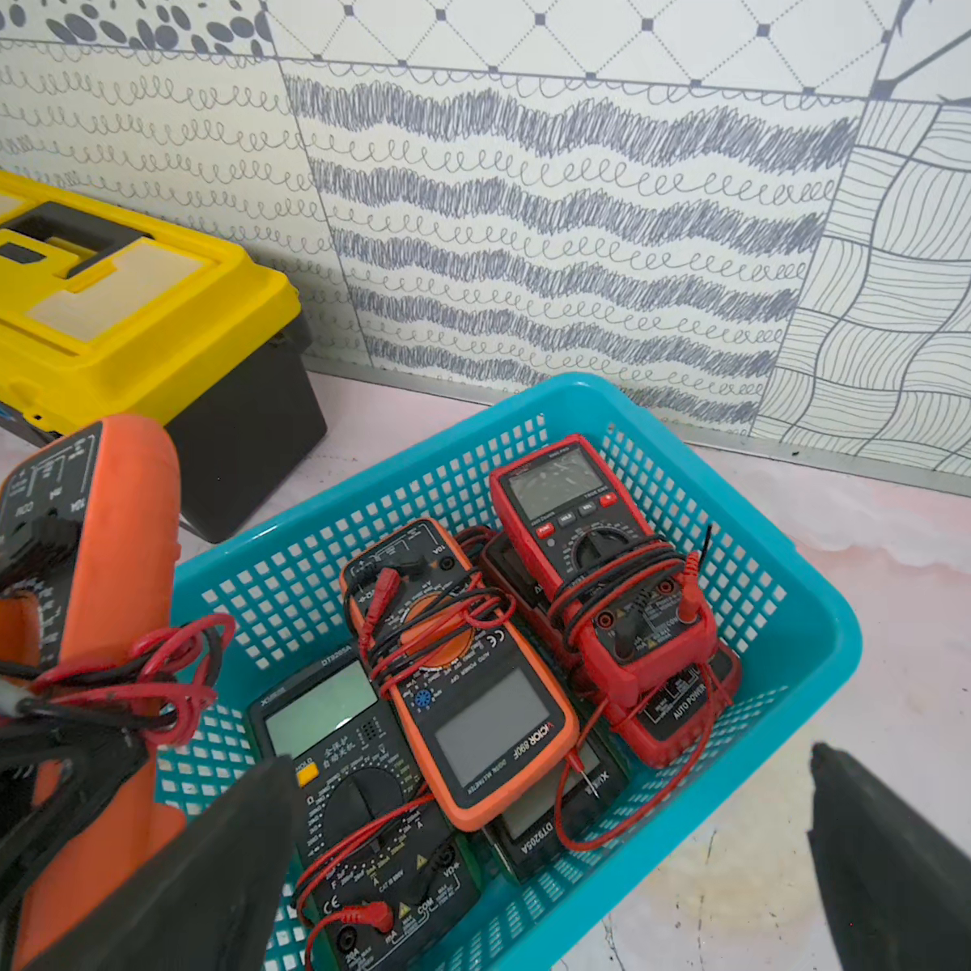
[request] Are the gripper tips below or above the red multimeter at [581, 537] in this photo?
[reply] Below.
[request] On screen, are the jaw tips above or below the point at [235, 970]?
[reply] Above.
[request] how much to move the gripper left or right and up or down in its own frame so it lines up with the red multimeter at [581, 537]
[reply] Right 0.021 metres; down 0.097 metres.
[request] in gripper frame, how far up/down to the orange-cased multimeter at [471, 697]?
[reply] Down 0.150 metres.
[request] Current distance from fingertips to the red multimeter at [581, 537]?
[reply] About 0.246 metres.
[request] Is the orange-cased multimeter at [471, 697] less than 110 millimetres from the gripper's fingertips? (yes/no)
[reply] No.
